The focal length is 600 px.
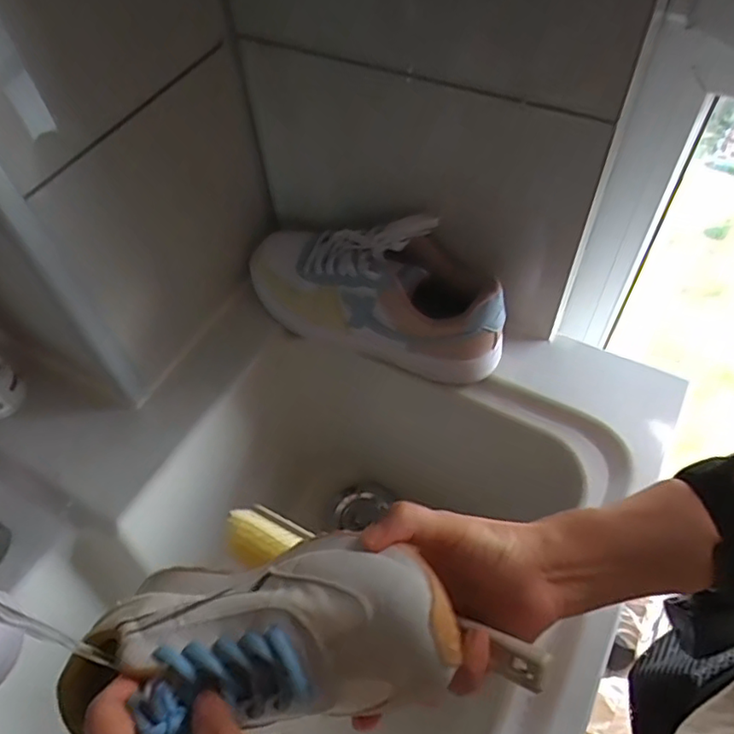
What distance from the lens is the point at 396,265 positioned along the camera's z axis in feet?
1.699

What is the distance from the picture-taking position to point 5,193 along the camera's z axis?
1.132 feet

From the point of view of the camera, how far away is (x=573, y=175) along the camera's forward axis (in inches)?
17.77

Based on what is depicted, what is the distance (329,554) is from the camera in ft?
1.070

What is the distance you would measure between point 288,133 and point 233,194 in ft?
0.239

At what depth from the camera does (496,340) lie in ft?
1.617

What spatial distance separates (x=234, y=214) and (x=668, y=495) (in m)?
0.415

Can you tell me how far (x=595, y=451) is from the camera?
1.586 feet

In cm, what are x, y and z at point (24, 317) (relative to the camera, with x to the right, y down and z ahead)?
(-28.2, -4.1, 49.4)

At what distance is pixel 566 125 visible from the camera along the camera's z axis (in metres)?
0.392

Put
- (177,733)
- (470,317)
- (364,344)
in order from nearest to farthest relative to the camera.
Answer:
(177,733)
(470,317)
(364,344)

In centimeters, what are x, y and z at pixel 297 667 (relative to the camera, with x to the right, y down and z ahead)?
(-3.5, 15.0, 29.8)

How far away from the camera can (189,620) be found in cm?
31.6

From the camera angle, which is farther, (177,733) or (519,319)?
(519,319)

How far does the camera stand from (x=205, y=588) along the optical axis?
1.261ft

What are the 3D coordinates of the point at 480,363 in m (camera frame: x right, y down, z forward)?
(0.095, -0.003, 0.499)

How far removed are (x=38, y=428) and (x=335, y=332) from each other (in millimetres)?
264

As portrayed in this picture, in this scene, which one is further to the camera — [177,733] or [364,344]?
[364,344]

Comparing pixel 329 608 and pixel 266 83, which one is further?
pixel 266 83

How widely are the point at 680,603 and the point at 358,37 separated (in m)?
0.416

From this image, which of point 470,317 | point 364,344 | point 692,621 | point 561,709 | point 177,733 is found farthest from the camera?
point 364,344

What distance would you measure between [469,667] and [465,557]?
0.062 m

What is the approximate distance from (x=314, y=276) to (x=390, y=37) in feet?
0.652
